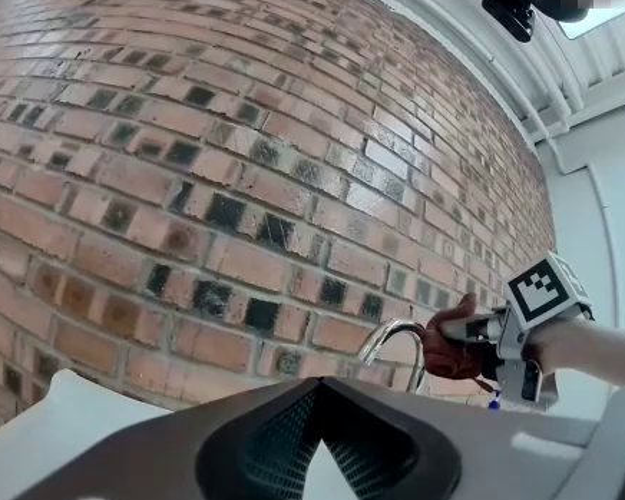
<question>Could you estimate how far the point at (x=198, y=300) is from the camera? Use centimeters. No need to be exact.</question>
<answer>26 cm</answer>
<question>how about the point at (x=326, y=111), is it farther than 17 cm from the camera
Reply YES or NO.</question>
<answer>YES</answer>
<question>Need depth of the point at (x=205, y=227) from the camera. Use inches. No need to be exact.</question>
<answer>11 in</answer>
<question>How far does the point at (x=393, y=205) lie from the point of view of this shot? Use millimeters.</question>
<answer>416 mm</answer>
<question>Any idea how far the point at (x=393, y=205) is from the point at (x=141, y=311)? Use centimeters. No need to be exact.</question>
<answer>46 cm</answer>
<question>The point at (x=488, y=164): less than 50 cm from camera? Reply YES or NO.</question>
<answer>NO</answer>
